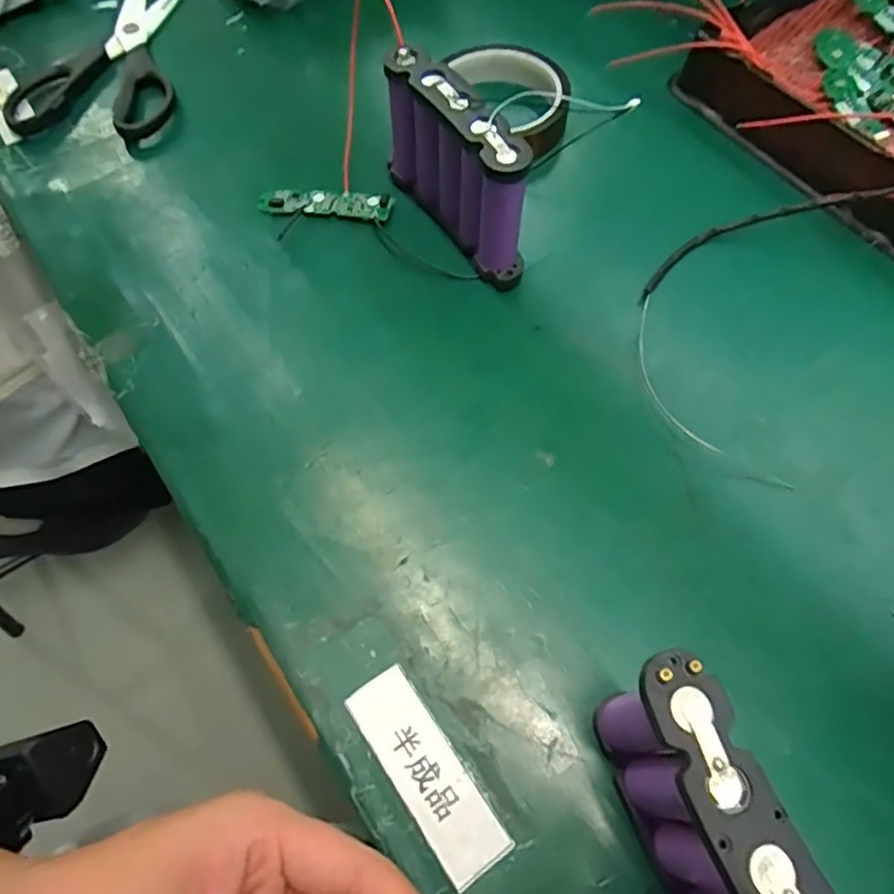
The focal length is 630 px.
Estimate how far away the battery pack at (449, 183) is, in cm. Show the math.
Opposite edges: (397, 49), (508, 289)
Physical size: about 14.5 cm
Apparent size = sqrt((508 - 397)^2 + (289 - 49)^2) = 264 px
Distance = focal length * physical size / apparent size = 630 * 14.5 / 264 = 34.6 cm
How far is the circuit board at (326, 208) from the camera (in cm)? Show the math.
Opposite edges: (259, 201), (391, 210)
Physical size: about 8.0 cm
Apparent size = sqrt((391 - 259)^2 + (210 - 201)^2) = 132 px
Distance = focal length * physical size / apparent size = 630 * 8.0 / 132 = 38.2 cm
